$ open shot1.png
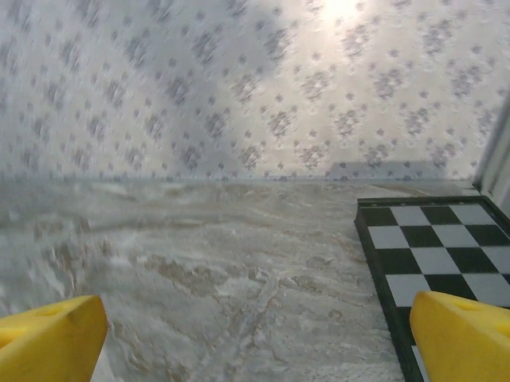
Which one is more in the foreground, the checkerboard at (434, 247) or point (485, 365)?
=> Point (485, 365) is in front.
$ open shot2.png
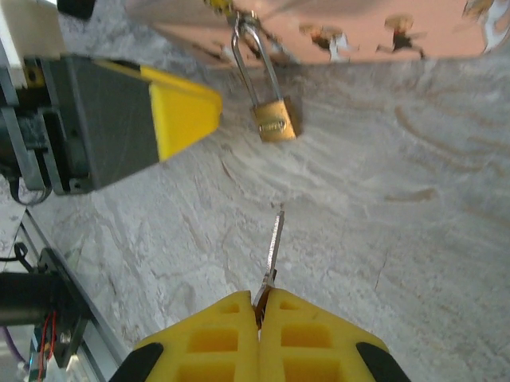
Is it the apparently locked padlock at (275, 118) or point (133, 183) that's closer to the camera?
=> Looks like the apparently locked padlock at (275, 118).
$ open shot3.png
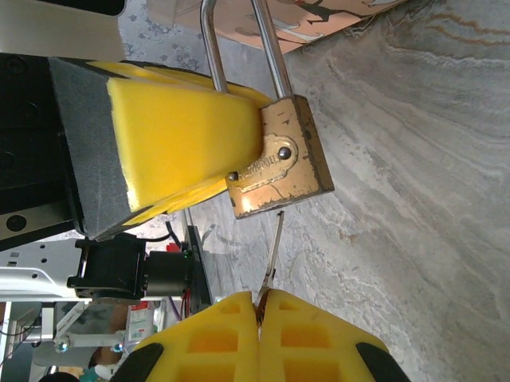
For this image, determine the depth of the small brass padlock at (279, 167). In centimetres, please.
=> I'd estimate 8.2 centimetres.
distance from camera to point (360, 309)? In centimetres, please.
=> Approximately 11.5 centimetres.
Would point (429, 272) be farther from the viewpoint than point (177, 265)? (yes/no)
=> No.
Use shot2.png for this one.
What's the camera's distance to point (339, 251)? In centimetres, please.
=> Somewhere near 16.8 centimetres.
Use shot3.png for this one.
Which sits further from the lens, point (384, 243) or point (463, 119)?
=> I'd go with point (384, 243).
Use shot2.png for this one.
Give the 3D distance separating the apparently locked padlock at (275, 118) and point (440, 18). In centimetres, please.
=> About 9.9 centimetres apart.
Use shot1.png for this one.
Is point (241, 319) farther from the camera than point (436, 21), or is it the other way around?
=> Point (436, 21) is the farther one.
